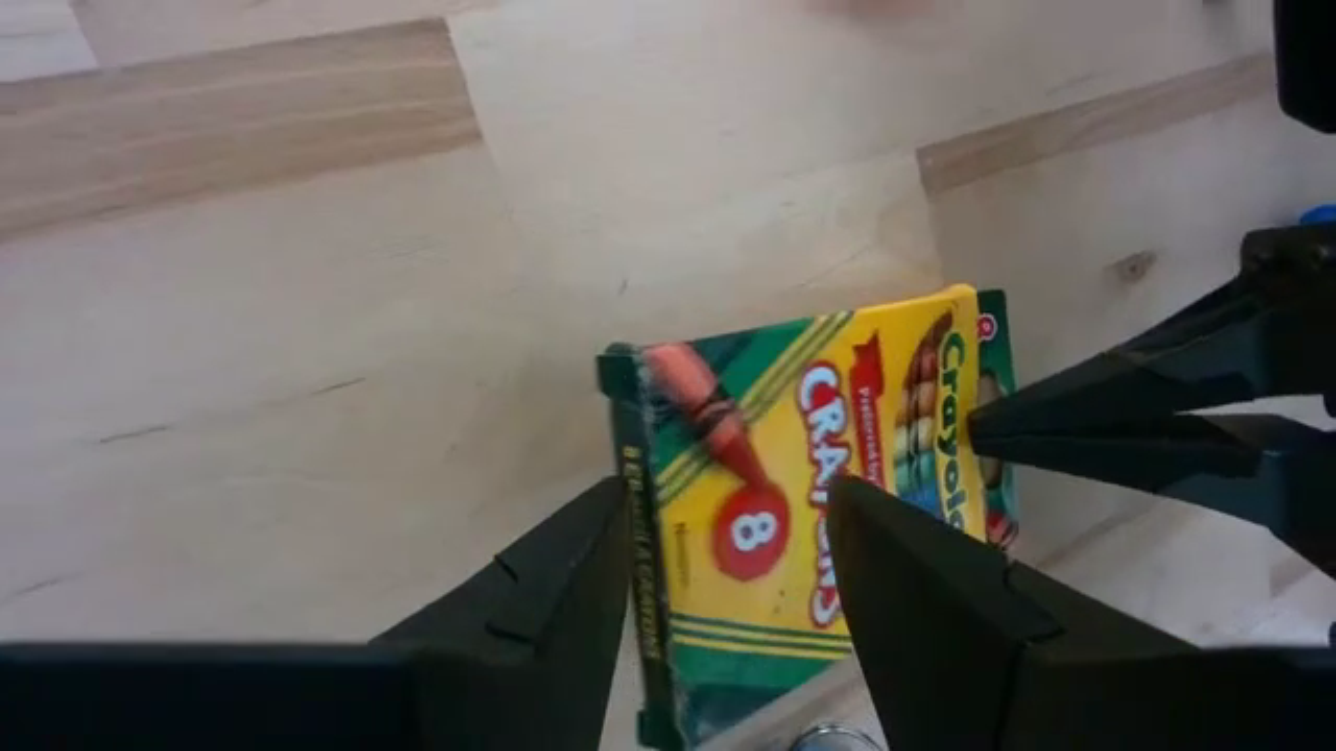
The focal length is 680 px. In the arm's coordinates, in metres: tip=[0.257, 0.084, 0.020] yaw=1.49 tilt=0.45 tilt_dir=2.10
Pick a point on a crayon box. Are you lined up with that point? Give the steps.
Crayon box: pixel (758, 409)
Spot straight below the gripper: (714, 487)
Offset right in the image ~ 0.011 m
Offset up in the image ~ 0.013 m
Image right, in the arm's axes = (cos(yaw), sin(yaw)) = (cos(1.49), sin(1.49)) = (0.081, 0.997)
Image up, in the arm's axes = (-sin(yaw), cos(yaw)) = (-0.997, 0.081)
Move = offset right * image right + offset up * image up = 0.011 * (0.081, 0.997) + 0.013 * (-0.997, 0.081) = (-0.012, 0.012) m
New position = tip + move = (0.257, 0.084) + (-0.012, 0.012) = (0.245, 0.096) m
Length of the move = sqrt((-0.012)**2 + 0.012**2) = 0.017 m
Lined up (within 0.02 m)? 0.017 < 0.02, so yes
